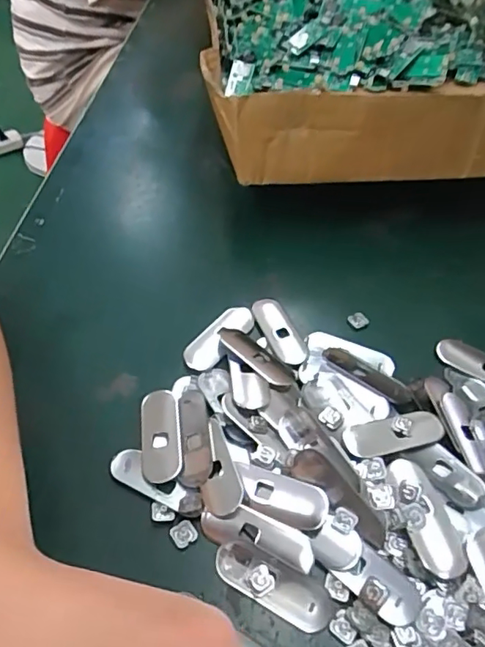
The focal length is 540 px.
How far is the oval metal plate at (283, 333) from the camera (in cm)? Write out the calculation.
Edge pixels: (258, 301), (300, 366)
Physical size: about 4.4 cm
Size in pixels = sqrt((300 - 258)^2 + (366 - 301)^2) = 77 px
Depth = focal length * physical size / size in pixels = 540 * 4.4 / 77 = 30.9 cm
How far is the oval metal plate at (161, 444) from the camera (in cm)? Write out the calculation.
Edge pixels: (159, 390), (162, 485)
Physical size: about 4.7 cm
Size in pixels = sqrt((162 - 159)^2 + (485 - 390)^2) = 95 px
Depth = focal length * physical size / size in pixels = 540 * 4.7 / 95 = 26.7 cm
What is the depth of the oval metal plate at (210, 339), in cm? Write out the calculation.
Edge pixels: (188, 368), (250, 310)
Physical size: about 4.8 cm
Size in pixels = sqrt((250 - 188)^2 + (368 - 310)^2) = 85 px
Depth = focal length * physical size / size in pixels = 540 * 4.8 / 85 = 30.5 cm
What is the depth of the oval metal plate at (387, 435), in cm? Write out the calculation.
Edge pixels: (345, 447), (441, 423)
Physical size: about 4.7 cm
Size in pixels = sqrt((441 - 345)^2 + (447 - 423)^2) = 99 px
Depth = focal length * physical size / size in pixels = 540 * 4.7 / 99 = 25.6 cm
